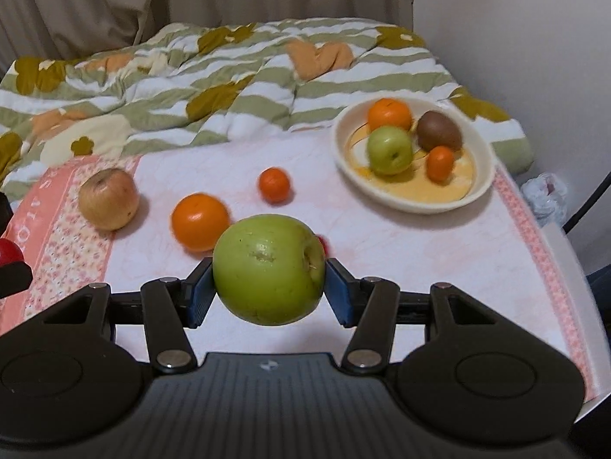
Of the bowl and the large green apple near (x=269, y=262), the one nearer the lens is the large green apple.
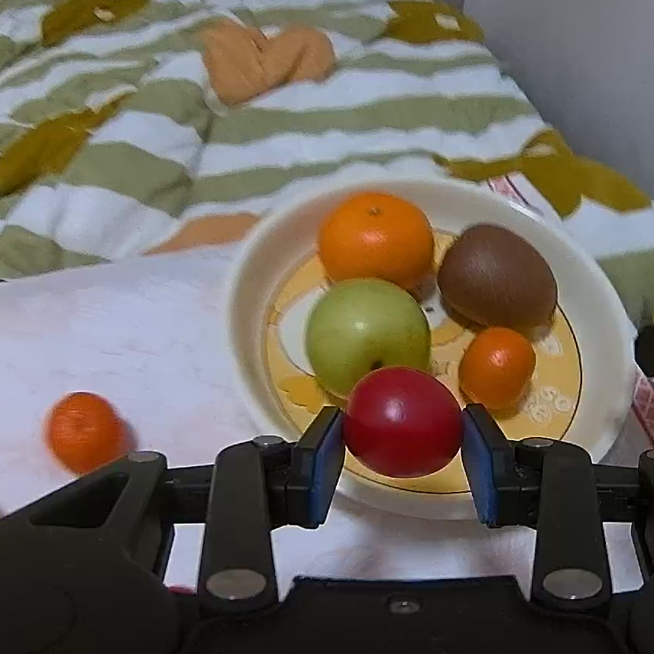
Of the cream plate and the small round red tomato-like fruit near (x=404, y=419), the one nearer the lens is the small round red tomato-like fruit.
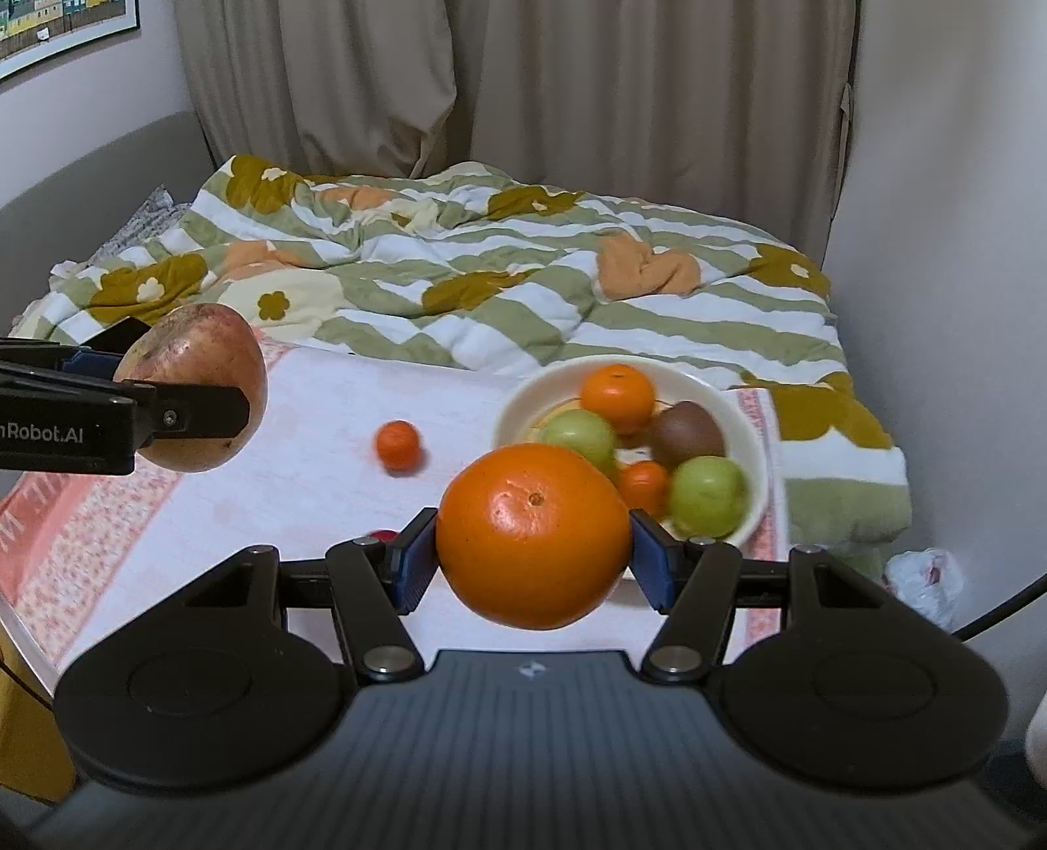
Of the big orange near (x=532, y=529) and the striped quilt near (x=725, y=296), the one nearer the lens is the big orange.
